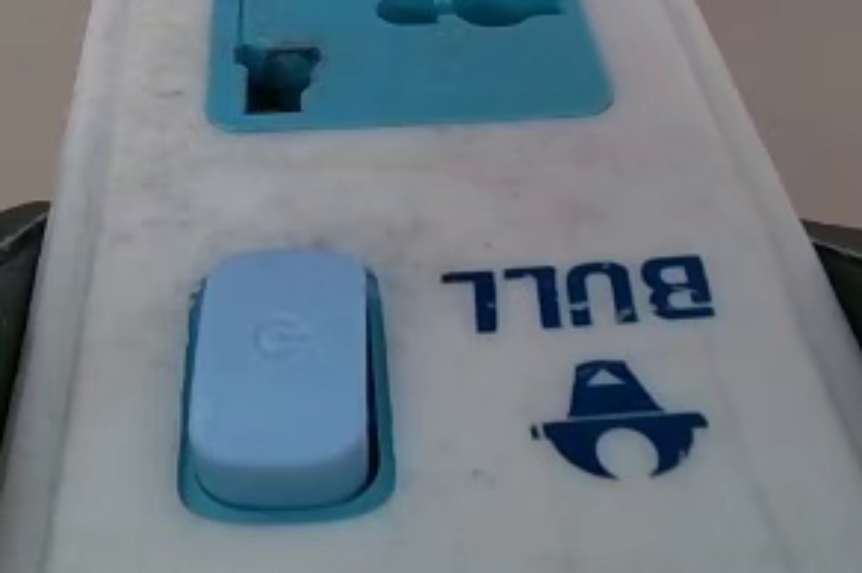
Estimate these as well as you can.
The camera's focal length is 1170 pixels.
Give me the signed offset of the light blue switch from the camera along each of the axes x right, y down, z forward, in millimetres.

(-2, 13, 71)

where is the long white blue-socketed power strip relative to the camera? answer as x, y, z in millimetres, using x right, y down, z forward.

(8, 17, 71)

